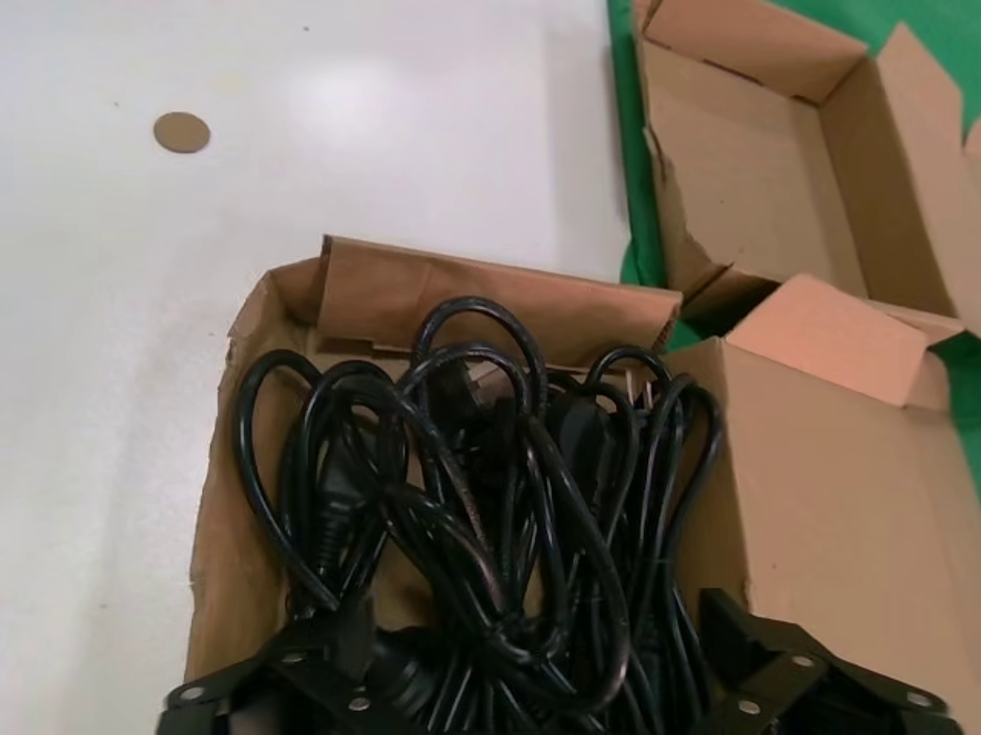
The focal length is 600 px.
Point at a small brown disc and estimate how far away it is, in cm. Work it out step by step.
Pixel: (181, 132)
Opposite edges: (154, 133), (210, 133)
Size in pixels = 210 - 154 = 56 px
Physical size ≈ 2.7 cm
Distance = focal length × physical size / size in pixels = 600 × 2.7 / 56 = 28.9 cm
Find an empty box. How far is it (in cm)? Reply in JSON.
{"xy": [765, 138], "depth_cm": 45.4}
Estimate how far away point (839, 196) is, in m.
0.460
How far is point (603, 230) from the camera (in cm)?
37.3
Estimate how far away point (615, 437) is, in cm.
26.5
